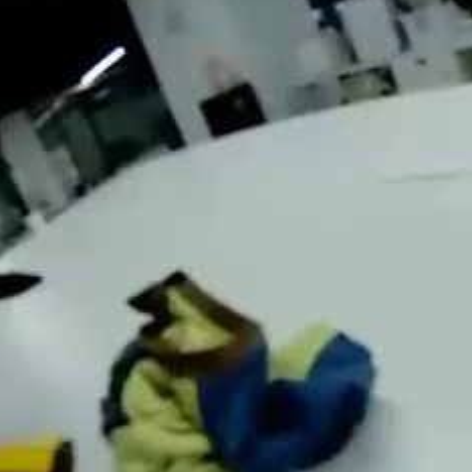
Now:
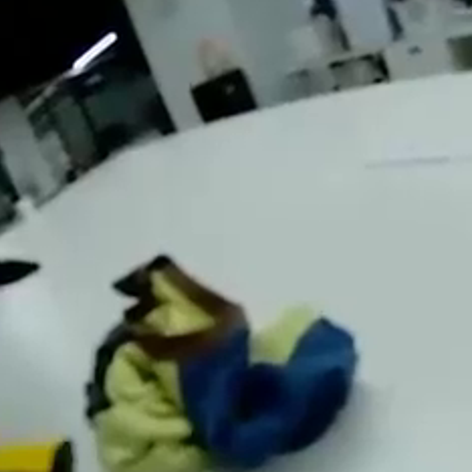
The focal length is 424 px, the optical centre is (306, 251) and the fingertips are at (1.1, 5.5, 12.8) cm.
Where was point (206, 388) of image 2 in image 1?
[224, 405]
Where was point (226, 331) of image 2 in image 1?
[244, 348]
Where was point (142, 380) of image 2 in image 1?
[159, 396]
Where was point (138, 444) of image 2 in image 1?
[156, 461]
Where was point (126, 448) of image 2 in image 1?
[144, 465]
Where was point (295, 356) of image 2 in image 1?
[313, 371]
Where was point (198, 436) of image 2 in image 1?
[217, 453]
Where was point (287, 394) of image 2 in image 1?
[306, 410]
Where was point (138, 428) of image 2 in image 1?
[155, 445]
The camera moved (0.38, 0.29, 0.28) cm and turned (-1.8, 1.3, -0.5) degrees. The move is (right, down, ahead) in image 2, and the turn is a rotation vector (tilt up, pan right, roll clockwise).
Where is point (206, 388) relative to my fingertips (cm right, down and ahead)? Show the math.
Match in image 1: (224, 405)
Lens distortion: too large to triangulate
Estimated depth ≈ 22.0 cm
Right of the camera ≈ -5.5 cm
Down from the camera ≈ 7.6 cm
Offset = (right, down, depth) − fingertips = (-5.5, 7.6, 22.0) − (1.1, 5.5, 12.8) = (-6.6, 2.1, 9.2) cm
Would closing now pinch that exact spot? no
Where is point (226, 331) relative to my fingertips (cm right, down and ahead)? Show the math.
Match in image 1: (244, 348)
Lens distortion: small
Corrected for the turn = (244, 348) rotated by (1.8, -1.3, 0.5) degrees = (234, 334)
Parallax in x = 234 − 226 = 8 px, too small to triangulate
Estimated depth ≈ 25.4 cm
Right of the camera ≈ -4.9 cm
Down from the camera ≈ 5.0 cm
Offset = (right, down, depth) − fingertips = (-4.9, 5.0, 25.4) − (1.1, 5.5, 12.8) = (-6.0, -0.5, 12.6) cm
Would closing now pinch that exact spot? no
